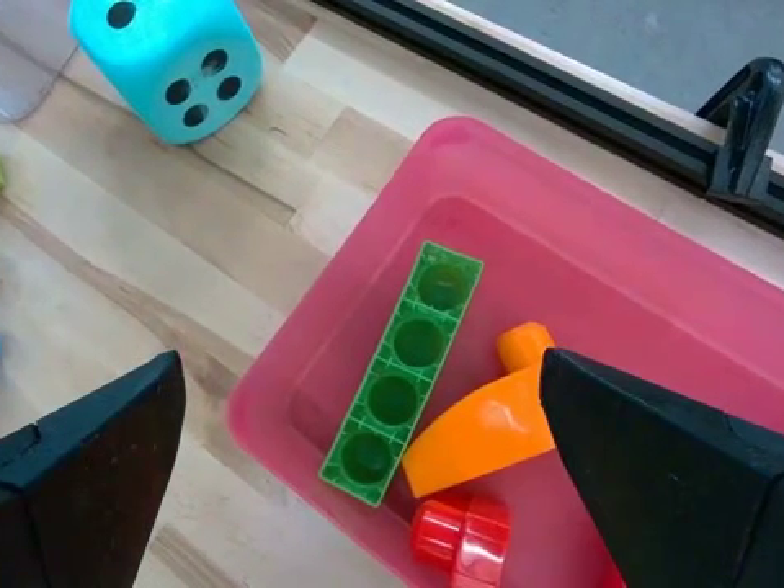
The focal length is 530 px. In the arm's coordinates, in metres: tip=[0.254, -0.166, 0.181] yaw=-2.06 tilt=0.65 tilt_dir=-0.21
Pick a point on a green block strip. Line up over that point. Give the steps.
Green block strip: pixel (400, 384)
Going straight down, the gripper lands at: (413, 411)
Error right in the image ≈ -0.005 m
Error up in the image ≈ 0.013 m
Image right, in the arm's axes = (cos(yaw), sin(yaw)) = (cos(-2.06), sin(-2.06)) = (-0.470, -0.883)
Image up, in the arm's axes = (-sin(yaw), cos(yaw)) = (0.883, -0.470)
Move = error right × image right + error up × image up = -0.005 × (-0.470, -0.883) + 0.013 × (0.883, -0.470) = (0.014, -0.002) m
Target = tip + move = (0.254, -0.166) + (0.014, -0.002) = (0.268, -0.168) m
Distance to move = √(0.014² + (-0.002)²) = 0.014 m
Lined up before the move (within 0.02 m)? 0.014 < 0.02, so yes
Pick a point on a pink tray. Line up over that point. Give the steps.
Pink tray: pixel (347, 294)
Going straight down, the gripper lands at: (413, 411)
Error right in the image ≈ -0.036 m
Error up in the image ≈ 0.068 m
Image right, in the arm's axes = (cos(yaw), sin(yaw)) = (cos(-2.06), sin(-2.06)) = (-0.470, -0.883)
Image up, in the arm's axes = (-sin(yaw), cos(yaw)) = (0.883, -0.470)
Move = error right × image right + error up × image up = -0.036 × (-0.470, -0.883) + 0.068 × (0.883, -0.470) = (0.077, 0.000) m
Target = tip + move = (0.254, -0.166) + (0.077, 0.000) = (0.331, -0.166) m
Distance to move = √(0.077² + 0.000²) = 0.077 m
Lined up before the move (within 0.02 m)? 0.077 ≥ 0.02, so no
